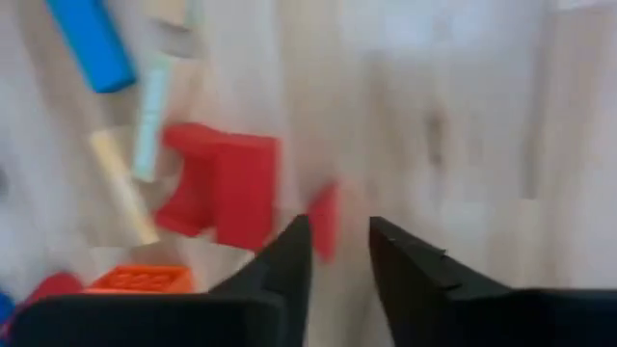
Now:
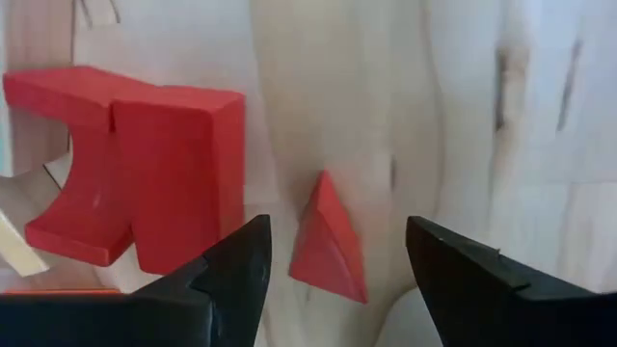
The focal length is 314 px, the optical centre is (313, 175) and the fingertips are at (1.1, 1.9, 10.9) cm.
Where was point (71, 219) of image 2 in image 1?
[178, 207]
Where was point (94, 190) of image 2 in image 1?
[194, 193]
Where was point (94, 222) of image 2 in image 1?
[192, 212]
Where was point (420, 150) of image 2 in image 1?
[387, 175]
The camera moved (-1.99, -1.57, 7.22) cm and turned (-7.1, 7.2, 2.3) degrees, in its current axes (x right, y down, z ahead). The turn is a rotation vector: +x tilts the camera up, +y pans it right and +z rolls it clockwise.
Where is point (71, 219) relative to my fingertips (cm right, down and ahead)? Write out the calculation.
In image 1: (178, 207)
Lens distortion: small
With the camera's turn undone = (178, 207) rotated by (7.1, -7.2, -2.3) degrees = (130, 175)
Shift in x = 130 - 71 = 59 px
Pixels from centre = 130 - 313 = -183 px
Depth = (focal length × move right - pixels from centre × move ahead) / shift = (314 × (-1.99) - (-183) × 7.22) / 59 = (-624.86 - (-1321.26)) / 59 = 696.4 / 59 = 11.8 cm
Right of the camera = (x - centre x) × depth / focal length = (71 - 313) × 11.8 / 314 = -9.1 cm
Down from the camera = (y - centre y) × depth / focal length = (219 - 175) × 11.8 / 314 = 1.7 cm
Offset = (right, down, depth) - fingertips = (-9.1, 1.7, 11.8) - (1.1, 1.9, 10.9) = (-10.2, -0.2, 0.9) cm
If I closed now, would that point be between the fingertips? no
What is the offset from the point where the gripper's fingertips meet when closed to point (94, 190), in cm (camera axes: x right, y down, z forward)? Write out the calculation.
In image 1: (194, 193)
Lens distortion: small
With the camera's turn undone = (194, 193) rotated by (7.1, -7.2, -2.3) degrees = (146, 160)
Shift in x = 146 - 94 = 52 px
Pixels from centre = 146 - 313 = -167 px
Depth = (focal length × move right - pixels from centre × move ahead) / shift = (314 × (-1.99) - (-167) × 7.22) / 52 = (-624.86 - (-1205.74)) / 52 = 580.88 / 52 = 11.2 cm
Right of the camera = (x - centre x) × depth / focal length = (94 - 313) × 11.2 / 314 = -7.8 cm
Down from the camera = (y - centre y) × depth / focal length = (190 - 175) × 11.2 / 314 = 0.5 cm
Offset = (right, down, depth) - fingertips = (-7.8, 0.5, 11.2) - (1.1, 1.9, 10.9) = (-8.9, -1.4, 0.3) cm
If I closed now, would that point be between the fingertips? no
